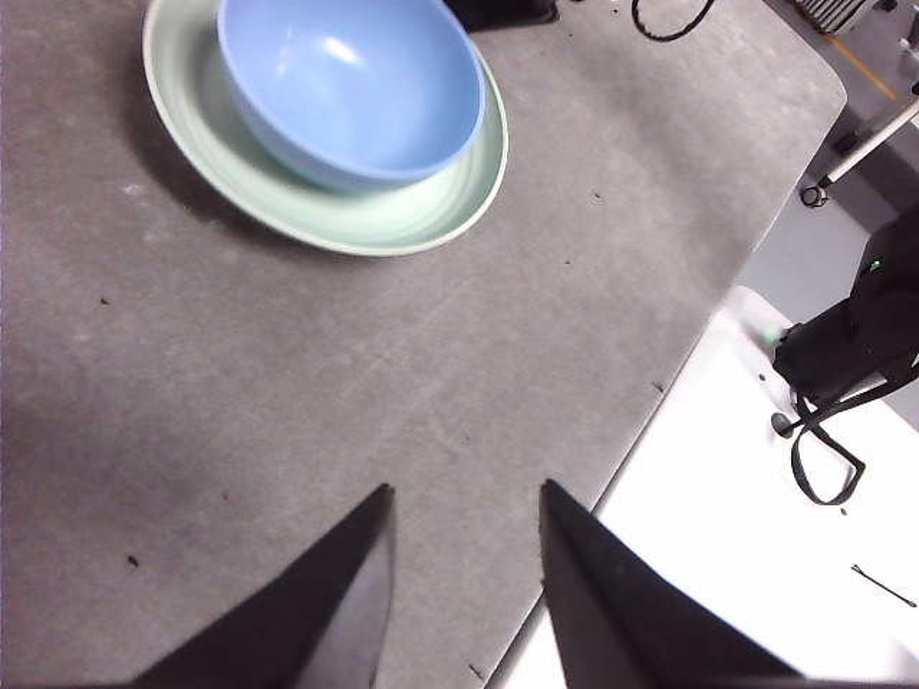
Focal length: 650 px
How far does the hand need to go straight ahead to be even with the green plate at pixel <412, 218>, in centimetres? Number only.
30.4
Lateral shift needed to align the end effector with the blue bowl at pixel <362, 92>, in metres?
left: 0.069
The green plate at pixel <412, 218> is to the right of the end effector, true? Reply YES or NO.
NO
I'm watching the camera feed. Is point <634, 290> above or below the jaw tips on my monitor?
above
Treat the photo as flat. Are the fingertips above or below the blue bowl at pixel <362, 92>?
below
